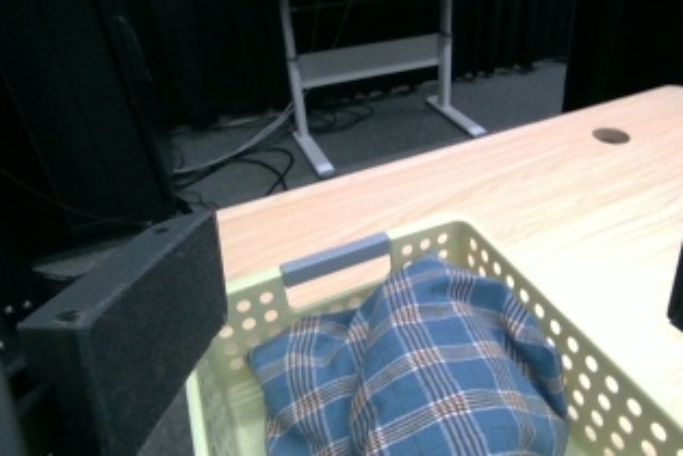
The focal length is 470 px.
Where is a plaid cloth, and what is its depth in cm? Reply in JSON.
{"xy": [419, 374], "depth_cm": 24.5}
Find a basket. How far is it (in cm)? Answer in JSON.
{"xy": [621, 424], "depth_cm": 25.6}
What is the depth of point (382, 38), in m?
2.339
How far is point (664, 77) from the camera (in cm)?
174.7
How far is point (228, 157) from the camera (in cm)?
207.7
